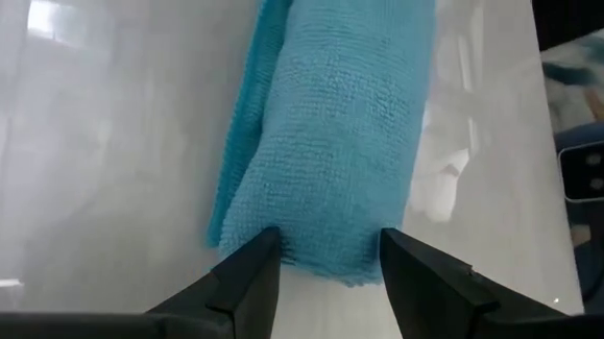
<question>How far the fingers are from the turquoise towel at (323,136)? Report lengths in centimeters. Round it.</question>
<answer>4 cm from the fingertips.</answer>
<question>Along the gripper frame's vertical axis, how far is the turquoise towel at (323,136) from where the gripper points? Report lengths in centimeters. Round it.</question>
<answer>Shift 4 cm up.</answer>
